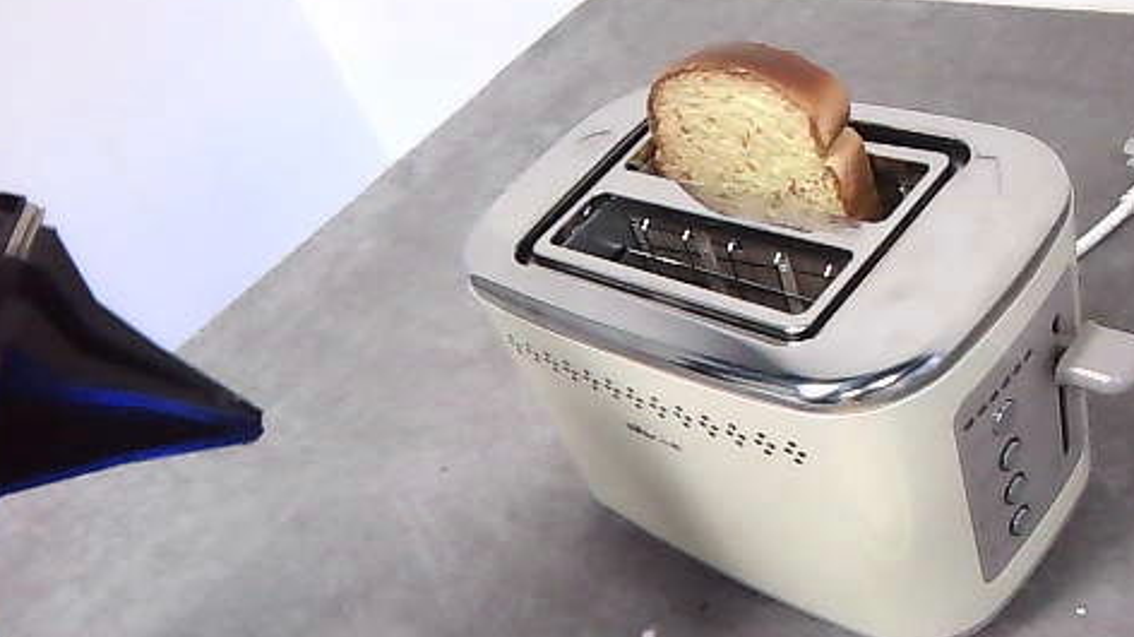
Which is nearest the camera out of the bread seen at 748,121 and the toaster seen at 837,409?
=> The toaster is closer to the camera.
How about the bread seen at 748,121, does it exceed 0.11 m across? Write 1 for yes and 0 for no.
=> 0
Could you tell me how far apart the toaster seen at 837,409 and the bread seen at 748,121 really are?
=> About 5.6 in apart.
